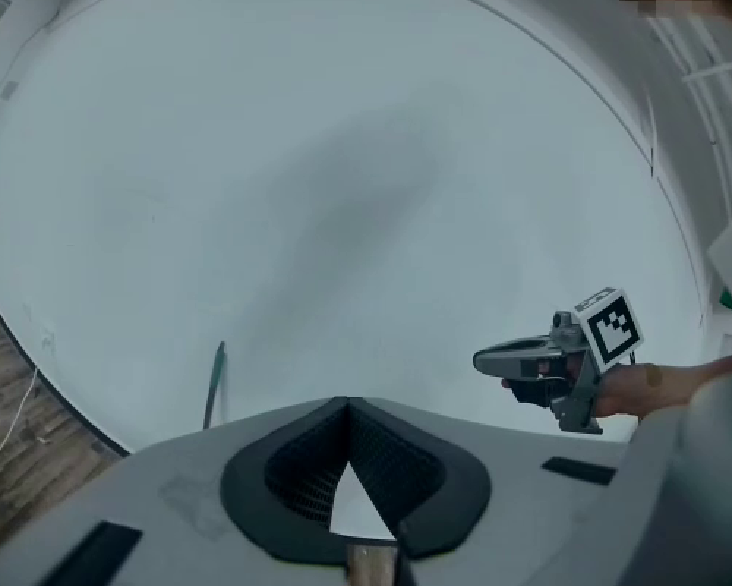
1. please estimate depth for the point @ <214, 384>
Measure in cm.
about 44.6cm
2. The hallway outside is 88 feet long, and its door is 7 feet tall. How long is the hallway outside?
88 feet
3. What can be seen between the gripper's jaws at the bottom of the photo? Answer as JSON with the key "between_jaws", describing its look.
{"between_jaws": "a pointed white shape"}
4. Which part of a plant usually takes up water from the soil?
The roots
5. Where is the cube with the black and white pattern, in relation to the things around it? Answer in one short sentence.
The cube is attached to the top of the grey device held in the person's hand.
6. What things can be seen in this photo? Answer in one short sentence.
There is a large pale surface, a thin green stick-like thing, a hand with a grey handheld device that has a patterned cube on it, a black ribbed gripper, and some wood-look floor.
